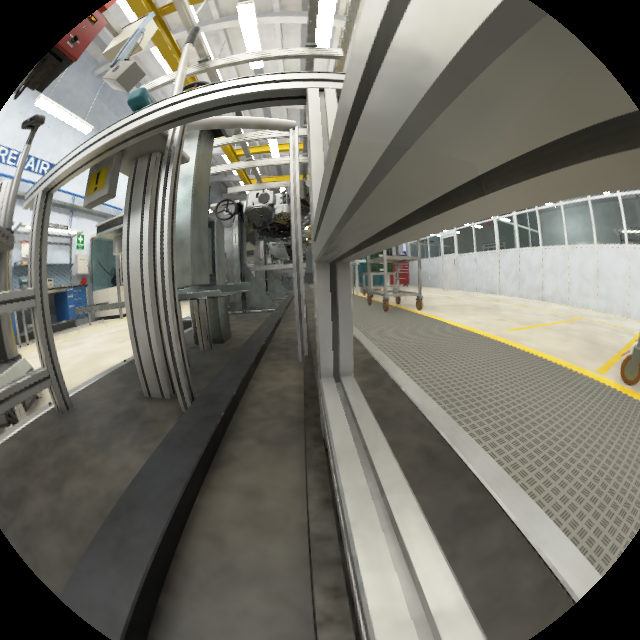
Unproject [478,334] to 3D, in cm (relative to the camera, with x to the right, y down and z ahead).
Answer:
(127.2, 11.6, 154.4)

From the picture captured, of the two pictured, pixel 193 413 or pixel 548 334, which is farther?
pixel 548 334

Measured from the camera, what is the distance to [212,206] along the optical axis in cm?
173.4

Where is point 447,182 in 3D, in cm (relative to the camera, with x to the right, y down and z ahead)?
(2.5, -2.7, 3.5)

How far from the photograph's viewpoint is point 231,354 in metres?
0.793

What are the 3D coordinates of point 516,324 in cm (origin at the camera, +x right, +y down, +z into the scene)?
(202.9, 4.6, 177.0)

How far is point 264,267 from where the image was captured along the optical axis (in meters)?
2.271

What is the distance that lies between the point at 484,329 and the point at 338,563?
7.062ft

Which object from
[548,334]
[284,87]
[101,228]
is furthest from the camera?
[548,334]

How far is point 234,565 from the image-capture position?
118 mm

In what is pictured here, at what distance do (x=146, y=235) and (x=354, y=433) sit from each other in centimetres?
53.9

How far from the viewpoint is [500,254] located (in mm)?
5029

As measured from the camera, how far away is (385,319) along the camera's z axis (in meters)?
2.376

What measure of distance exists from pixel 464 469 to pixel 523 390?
0.789 m

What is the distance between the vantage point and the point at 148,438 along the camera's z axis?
29.6 centimetres

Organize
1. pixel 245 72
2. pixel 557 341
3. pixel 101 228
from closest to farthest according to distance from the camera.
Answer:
pixel 101 228
pixel 557 341
pixel 245 72

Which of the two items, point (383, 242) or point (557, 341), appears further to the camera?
point (557, 341)

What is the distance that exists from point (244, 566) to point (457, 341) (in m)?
1.672

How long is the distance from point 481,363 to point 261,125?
1.422m

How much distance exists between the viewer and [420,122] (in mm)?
19

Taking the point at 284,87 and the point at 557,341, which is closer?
the point at 284,87

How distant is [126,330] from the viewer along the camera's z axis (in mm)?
2434

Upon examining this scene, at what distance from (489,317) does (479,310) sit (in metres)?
0.596
